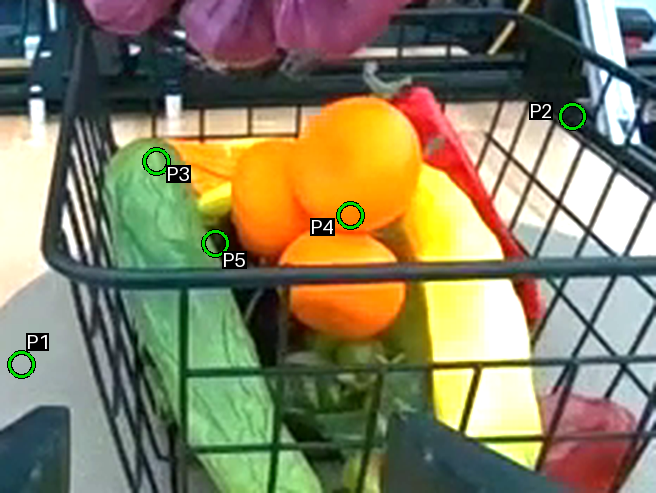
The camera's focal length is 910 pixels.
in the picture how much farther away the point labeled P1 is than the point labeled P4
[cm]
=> It's 8.6 cm deeper.
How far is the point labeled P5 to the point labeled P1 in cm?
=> Roughly 12.0 cm in a straight line.
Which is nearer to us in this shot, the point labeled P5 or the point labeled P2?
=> That would be the point labeled P5.
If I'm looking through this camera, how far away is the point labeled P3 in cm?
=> Roughly 32.4 cm from the viewpoint.
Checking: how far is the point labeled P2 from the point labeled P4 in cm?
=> Estimated: 46.1 cm.
